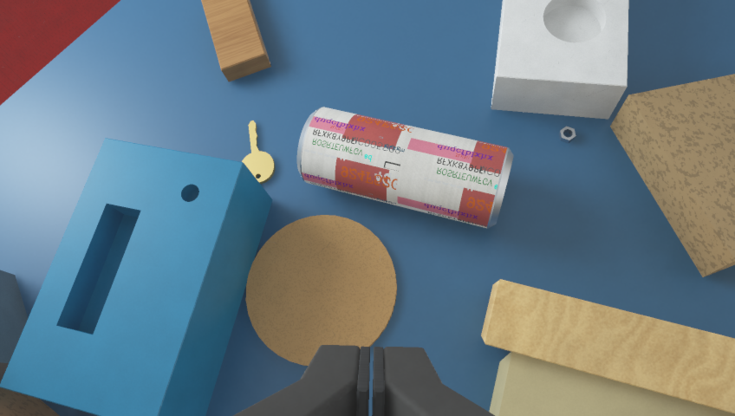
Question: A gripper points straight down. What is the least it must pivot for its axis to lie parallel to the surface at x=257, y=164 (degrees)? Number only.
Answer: 90

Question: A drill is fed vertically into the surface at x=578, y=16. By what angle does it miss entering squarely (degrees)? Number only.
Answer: 0

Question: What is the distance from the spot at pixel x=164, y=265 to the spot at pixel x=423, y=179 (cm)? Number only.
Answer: 16.2

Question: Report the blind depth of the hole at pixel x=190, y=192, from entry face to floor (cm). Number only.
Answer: 0.9

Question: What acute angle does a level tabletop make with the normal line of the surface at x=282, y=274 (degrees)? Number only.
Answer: 90

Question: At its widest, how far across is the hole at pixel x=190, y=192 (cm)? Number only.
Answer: 1.1

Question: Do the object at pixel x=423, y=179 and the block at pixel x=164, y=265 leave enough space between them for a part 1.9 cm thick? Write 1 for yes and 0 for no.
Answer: 1

